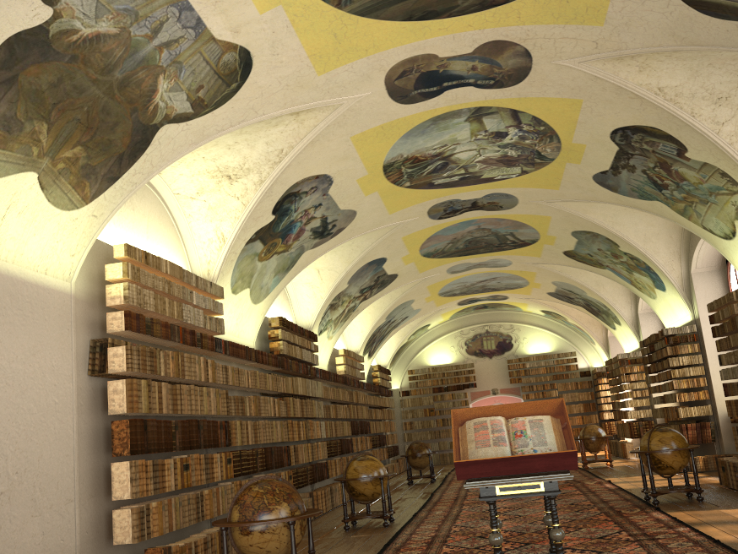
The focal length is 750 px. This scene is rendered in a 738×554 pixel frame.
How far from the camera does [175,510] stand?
11.1 metres

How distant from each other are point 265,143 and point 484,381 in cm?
2757

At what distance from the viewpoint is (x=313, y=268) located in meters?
21.3

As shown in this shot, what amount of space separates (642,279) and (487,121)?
10.6 m

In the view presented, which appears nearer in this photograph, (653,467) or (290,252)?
(653,467)

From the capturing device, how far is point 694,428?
780 inches

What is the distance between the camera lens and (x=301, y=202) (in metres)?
15.5

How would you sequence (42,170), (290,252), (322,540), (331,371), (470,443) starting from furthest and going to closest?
(331,371), (290,252), (322,540), (42,170), (470,443)

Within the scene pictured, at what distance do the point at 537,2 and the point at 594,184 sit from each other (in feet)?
25.5

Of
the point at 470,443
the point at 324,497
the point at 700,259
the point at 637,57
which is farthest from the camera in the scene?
the point at 700,259

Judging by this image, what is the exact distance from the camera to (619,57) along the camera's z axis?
38.2ft

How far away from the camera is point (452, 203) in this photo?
1958 cm

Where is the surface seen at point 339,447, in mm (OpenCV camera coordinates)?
(-898, 5241, 23035)

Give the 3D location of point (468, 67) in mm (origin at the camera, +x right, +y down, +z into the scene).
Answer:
(1628, -3429, 12311)

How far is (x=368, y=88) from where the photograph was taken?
40.5ft

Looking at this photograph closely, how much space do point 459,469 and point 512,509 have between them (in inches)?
320

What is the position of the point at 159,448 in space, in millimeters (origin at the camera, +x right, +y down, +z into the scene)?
(-3020, 2473, 10743)

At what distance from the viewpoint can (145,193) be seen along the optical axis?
13018 mm

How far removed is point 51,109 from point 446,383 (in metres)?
31.2

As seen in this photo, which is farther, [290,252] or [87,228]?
[290,252]

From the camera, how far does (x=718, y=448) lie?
1999 cm

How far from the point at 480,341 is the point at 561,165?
75.0 ft
